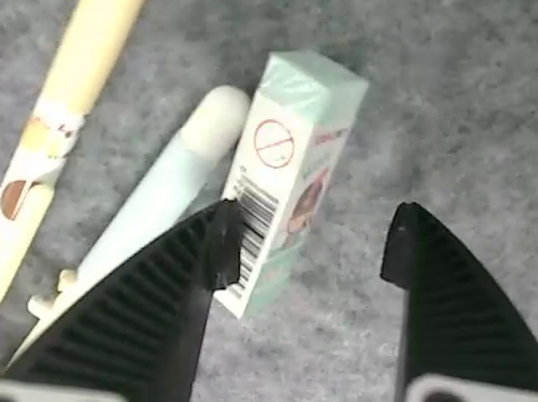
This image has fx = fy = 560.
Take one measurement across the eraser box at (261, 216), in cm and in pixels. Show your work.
Physical size ≈ 6.3 cm
Endpoints: (226, 307), (324, 57)
Size in pixels = sqrt((324 - 226)^2 + (307 - 57)^2) = 269 px
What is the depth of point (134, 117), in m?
0.13
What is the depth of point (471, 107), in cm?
12.5
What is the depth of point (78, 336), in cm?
8.3
